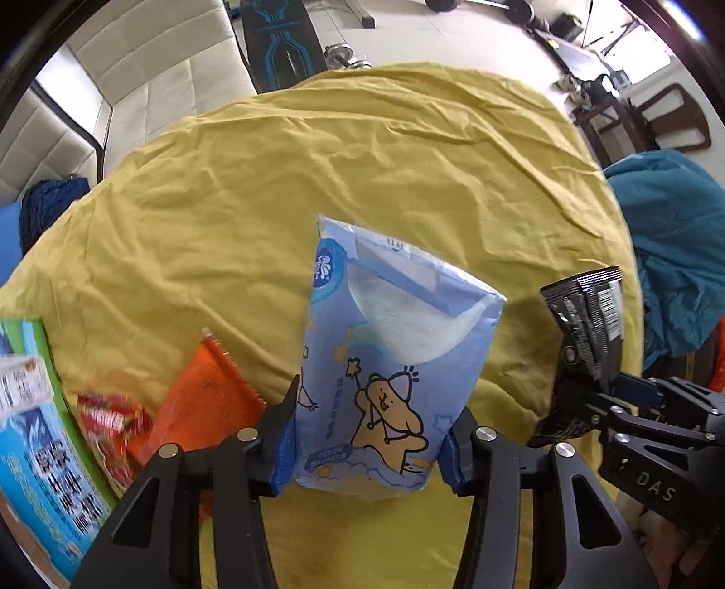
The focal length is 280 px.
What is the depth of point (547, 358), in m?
0.15
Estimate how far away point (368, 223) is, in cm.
14.5
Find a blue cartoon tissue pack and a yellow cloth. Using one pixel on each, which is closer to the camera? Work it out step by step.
Blue cartoon tissue pack: pixel (389, 362), depth ≈ 8.4 cm
Yellow cloth: pixel (316, 181), depth ≈ 14.0 cm
Compare the depths: 8.4 < 14.0
Closer to the camera: blue cartoon tissue pack
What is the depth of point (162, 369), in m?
0.13
